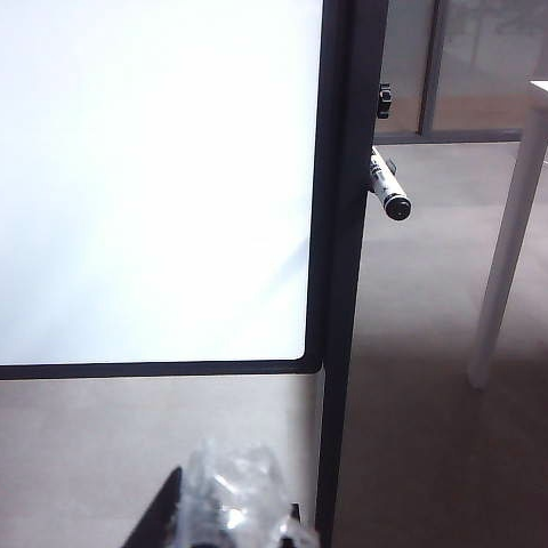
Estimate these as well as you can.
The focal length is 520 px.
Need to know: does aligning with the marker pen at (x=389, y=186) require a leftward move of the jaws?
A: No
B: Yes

A: No

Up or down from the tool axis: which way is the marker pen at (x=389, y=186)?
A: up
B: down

B: down

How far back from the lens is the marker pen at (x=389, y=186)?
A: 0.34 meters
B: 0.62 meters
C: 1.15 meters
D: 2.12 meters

A: 0.34 meters

